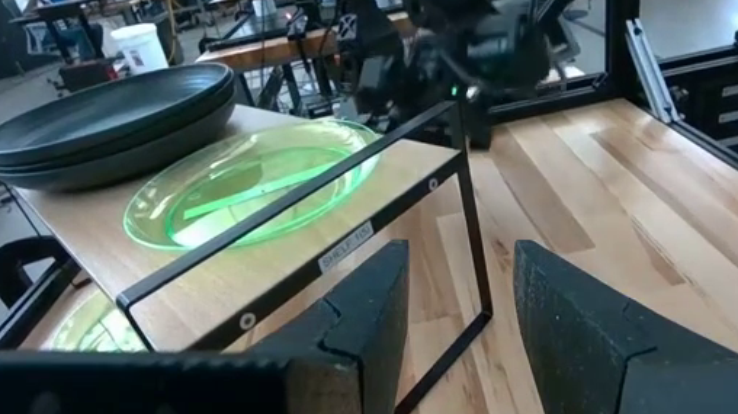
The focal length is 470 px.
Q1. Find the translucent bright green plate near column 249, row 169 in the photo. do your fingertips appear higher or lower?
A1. lower

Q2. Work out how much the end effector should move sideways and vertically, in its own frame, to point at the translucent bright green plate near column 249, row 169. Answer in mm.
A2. 136 to the left, 52 down

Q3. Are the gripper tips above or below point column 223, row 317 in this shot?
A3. above

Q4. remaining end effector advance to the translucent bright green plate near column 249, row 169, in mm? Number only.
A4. 221

